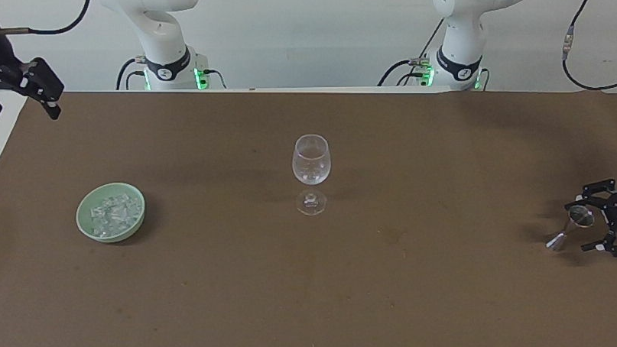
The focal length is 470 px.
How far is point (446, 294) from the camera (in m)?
0.925
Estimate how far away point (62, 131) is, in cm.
115.1
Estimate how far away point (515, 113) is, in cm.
121.1
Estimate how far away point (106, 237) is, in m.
0.944
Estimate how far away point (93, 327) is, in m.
0.876
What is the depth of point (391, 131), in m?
1.175
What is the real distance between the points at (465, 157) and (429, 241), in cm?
25.6
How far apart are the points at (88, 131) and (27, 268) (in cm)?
36.4
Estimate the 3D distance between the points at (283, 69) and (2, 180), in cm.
118.3
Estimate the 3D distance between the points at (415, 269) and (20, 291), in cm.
77.9
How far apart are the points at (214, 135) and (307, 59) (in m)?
0.906
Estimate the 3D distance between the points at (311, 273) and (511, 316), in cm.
39.2
